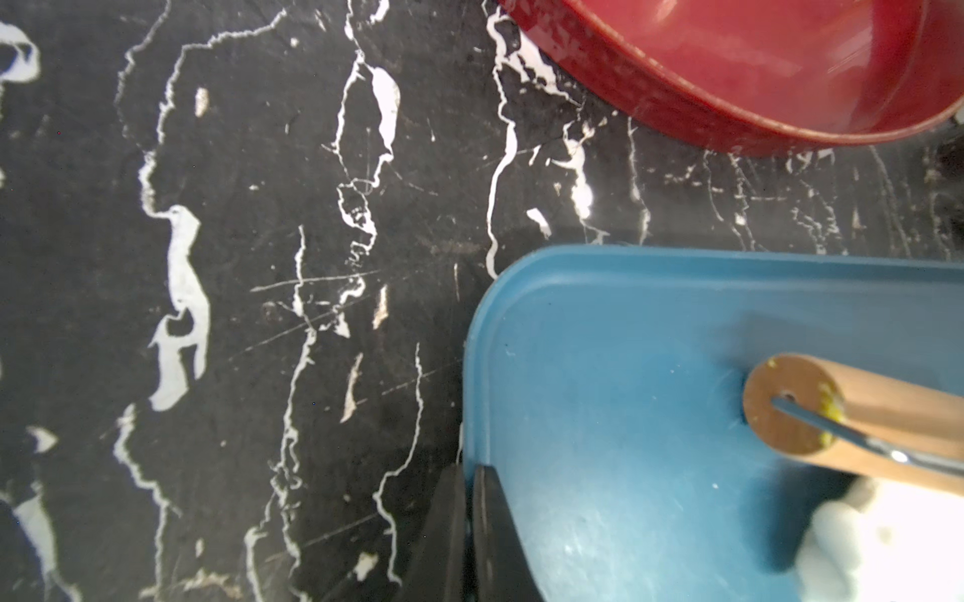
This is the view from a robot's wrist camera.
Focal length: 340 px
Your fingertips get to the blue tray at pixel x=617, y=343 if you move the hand 4.7 cm to the right, 2.6 cm up and 2.8 cm forward.
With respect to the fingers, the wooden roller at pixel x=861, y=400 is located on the right.
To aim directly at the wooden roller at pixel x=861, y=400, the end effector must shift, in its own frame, up.
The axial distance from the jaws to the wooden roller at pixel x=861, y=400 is 0.6 cm.
